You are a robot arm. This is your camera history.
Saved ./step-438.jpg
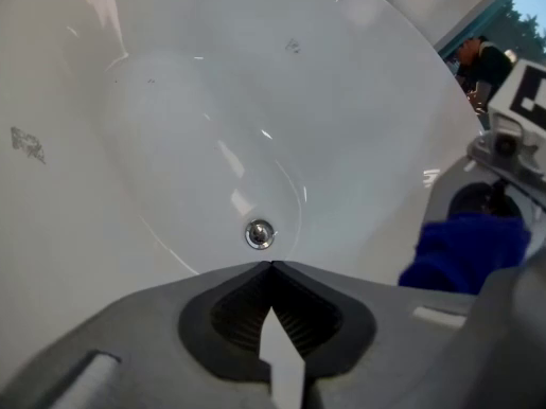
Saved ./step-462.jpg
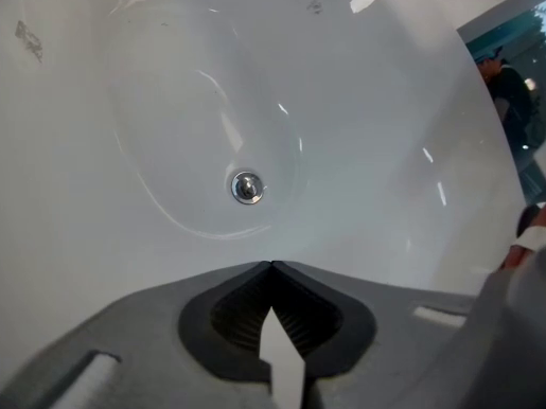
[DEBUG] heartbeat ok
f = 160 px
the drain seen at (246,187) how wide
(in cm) 6.5 cm.
